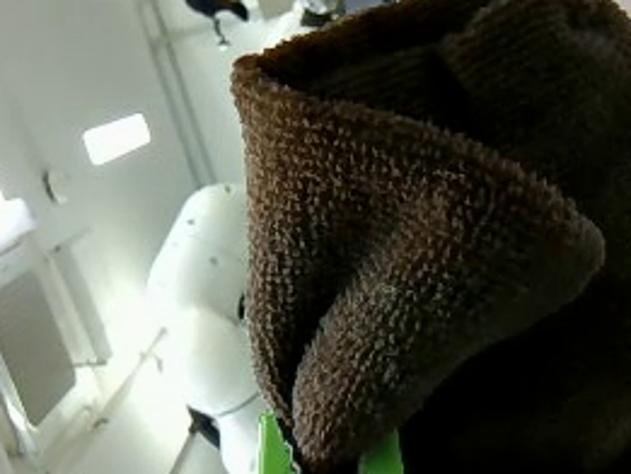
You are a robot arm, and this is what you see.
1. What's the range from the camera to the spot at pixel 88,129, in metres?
That's 4.431 metres.
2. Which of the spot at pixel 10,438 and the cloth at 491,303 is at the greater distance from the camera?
The spot at pixel 10,438 is more distant.
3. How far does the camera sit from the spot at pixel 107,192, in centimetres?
Somewhere near 441.6 centimetres.
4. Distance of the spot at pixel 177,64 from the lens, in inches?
227.2 inches.
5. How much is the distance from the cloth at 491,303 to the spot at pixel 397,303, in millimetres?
I get 14 millimetres.
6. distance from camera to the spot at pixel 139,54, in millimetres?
5559 millimetres, roughly.
